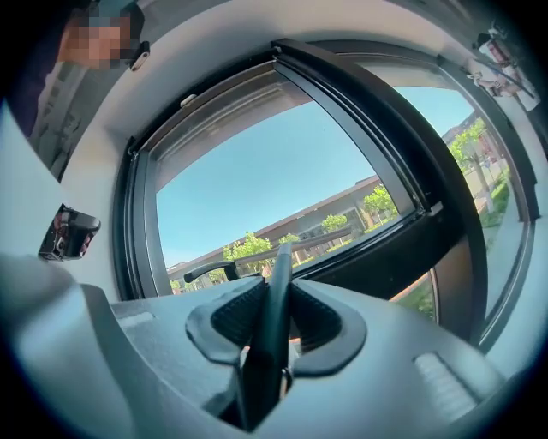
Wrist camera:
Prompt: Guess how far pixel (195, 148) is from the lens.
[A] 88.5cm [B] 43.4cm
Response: [B] 43.4cm

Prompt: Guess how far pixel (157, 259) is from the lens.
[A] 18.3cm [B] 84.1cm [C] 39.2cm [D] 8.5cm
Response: [C] 39.2cm

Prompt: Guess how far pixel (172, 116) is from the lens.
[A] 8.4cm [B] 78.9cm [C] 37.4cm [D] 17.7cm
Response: [C] 37.4cm

